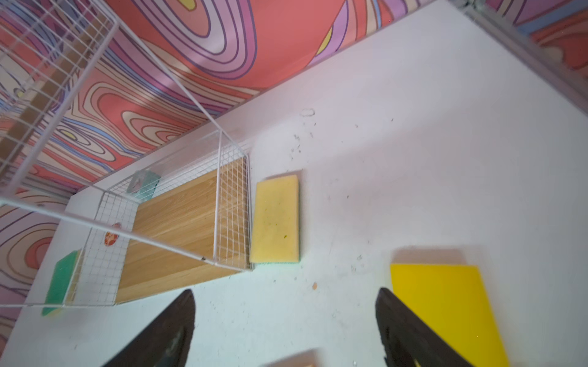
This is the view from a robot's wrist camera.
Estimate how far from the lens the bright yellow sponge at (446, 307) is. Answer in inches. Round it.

~7 inches

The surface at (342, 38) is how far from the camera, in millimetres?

~420 millimetres

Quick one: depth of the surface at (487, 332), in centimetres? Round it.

~16 centimetres

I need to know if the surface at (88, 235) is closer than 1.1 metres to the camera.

yes

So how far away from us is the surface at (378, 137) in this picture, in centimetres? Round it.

~30 centimetres

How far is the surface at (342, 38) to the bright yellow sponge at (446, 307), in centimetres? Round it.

~45 centimetres

